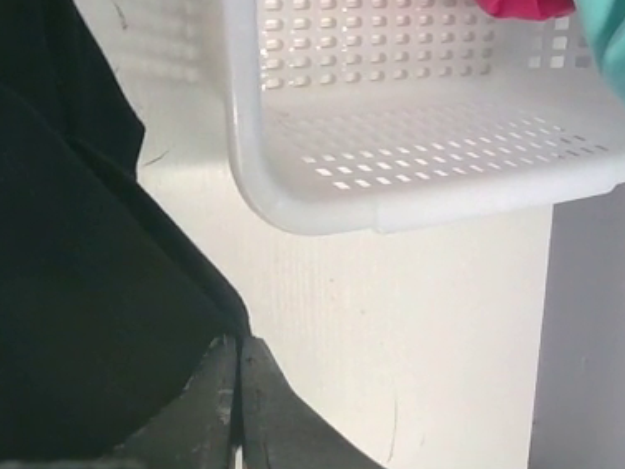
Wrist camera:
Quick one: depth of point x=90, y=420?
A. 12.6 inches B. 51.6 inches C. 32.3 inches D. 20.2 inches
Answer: A
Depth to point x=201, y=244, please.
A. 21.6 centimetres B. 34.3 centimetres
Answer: B
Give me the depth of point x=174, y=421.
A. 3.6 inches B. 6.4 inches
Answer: A
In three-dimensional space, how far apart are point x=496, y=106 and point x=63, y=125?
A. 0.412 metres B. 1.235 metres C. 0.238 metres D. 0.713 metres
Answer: C
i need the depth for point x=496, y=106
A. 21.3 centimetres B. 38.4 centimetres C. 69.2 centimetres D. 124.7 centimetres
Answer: B
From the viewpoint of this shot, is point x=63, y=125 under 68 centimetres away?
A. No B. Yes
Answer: B
